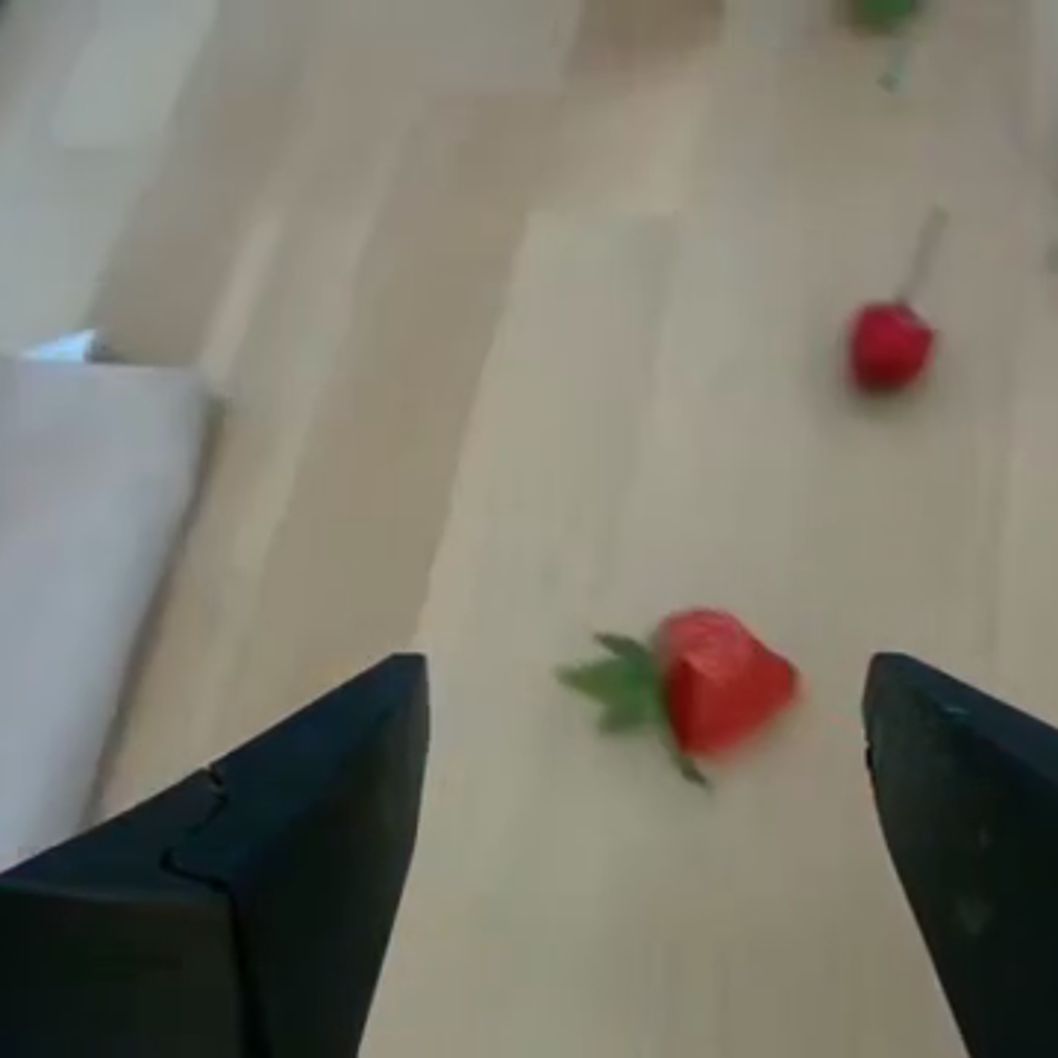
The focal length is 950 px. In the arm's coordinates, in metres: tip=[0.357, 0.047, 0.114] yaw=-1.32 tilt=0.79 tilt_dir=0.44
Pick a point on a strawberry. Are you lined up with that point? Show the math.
Strawberry: pixel (697, 686)
Spot straight below the gripper: (712, 835)
Gap right in the image ≈ -0.001 m
Gap up in the image ≈ 0.029 m
Image right, in the arm's axes = (cos(yaw), sin(yaw)) = (cos(-1.32), sin(-1.32)) = (0.248, -0.969)
Image up, in the arm's axes = (-sin(yaw), cos(yaw)) = (0.969, 0.248)
Move = gap right × image right + gap up × image up = -0.001 × (0.248, -0.969) + 0.029 × (0.969, 0.248) = (0.028, 0.008) m
Target = tip + move = (0.357, 0.047) + (0.028, 0.008) = (0.385, 0.055) m
Distance to move = √(0.028² + 0.008²) = 0.029 m
Lined up (within 0.02 m)? 0.029 ≥ 0.02, so no
